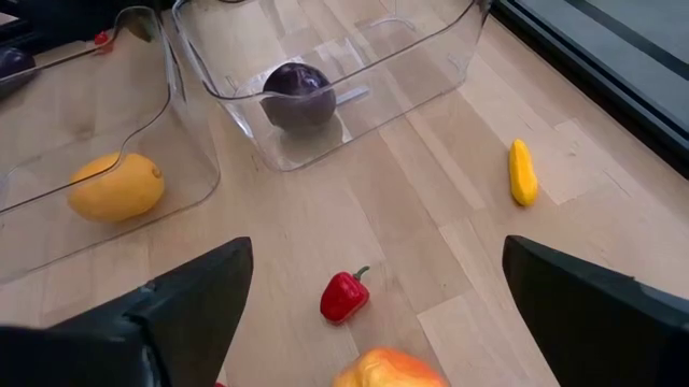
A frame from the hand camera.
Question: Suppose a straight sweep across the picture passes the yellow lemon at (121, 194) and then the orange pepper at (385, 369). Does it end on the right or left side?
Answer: right

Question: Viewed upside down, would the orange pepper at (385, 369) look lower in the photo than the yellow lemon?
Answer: no

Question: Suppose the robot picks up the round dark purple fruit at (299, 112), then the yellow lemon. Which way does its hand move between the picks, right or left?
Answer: left

